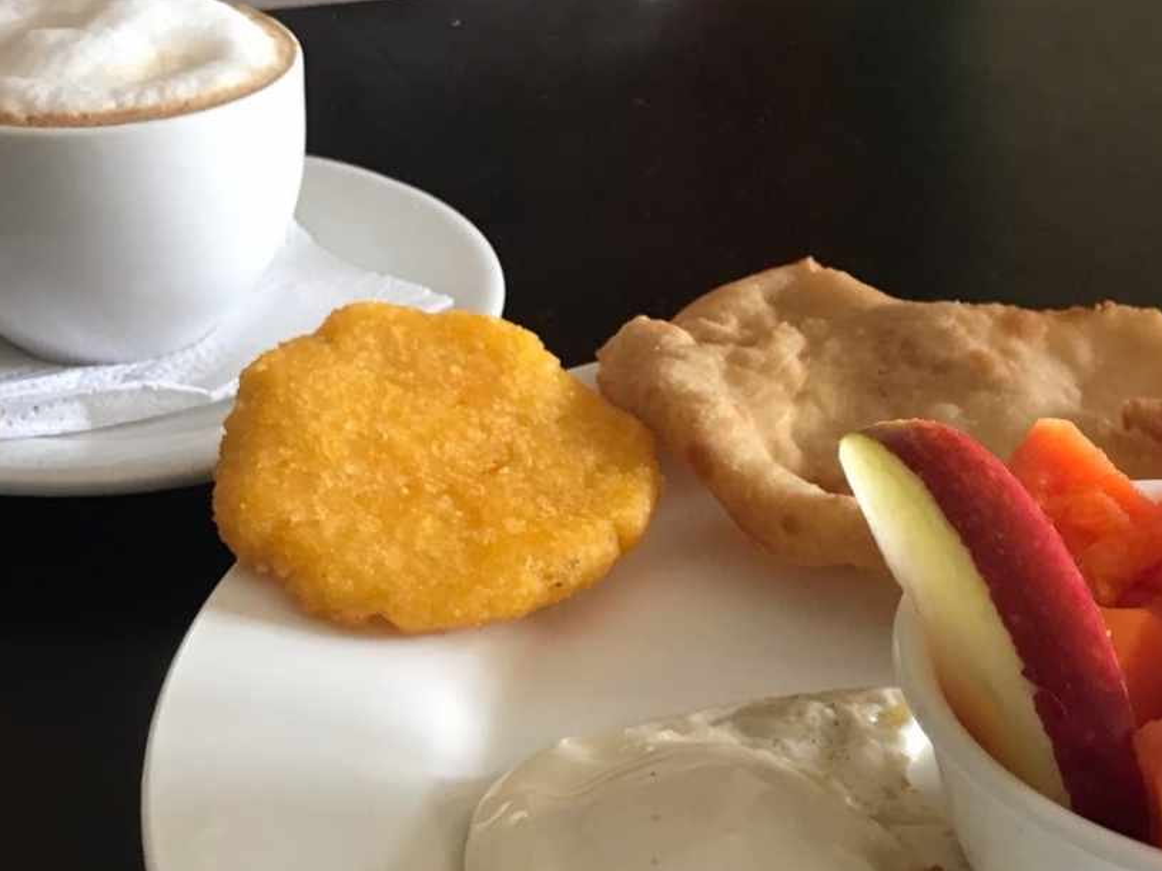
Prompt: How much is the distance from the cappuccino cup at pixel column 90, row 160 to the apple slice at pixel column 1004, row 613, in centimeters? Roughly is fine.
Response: Just about 25 centimeters.

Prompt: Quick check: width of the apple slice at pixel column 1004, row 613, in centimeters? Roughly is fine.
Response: Close to 3 centimeters.

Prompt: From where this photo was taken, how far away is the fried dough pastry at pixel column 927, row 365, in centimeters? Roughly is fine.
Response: Around 60 centimeters.

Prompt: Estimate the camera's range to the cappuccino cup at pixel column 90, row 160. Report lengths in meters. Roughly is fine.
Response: The cappuccino cup at pixel column 90, row 160 sits about 0.60 meters away.

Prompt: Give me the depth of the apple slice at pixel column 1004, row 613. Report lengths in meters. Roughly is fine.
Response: It's 0.45 meters away.

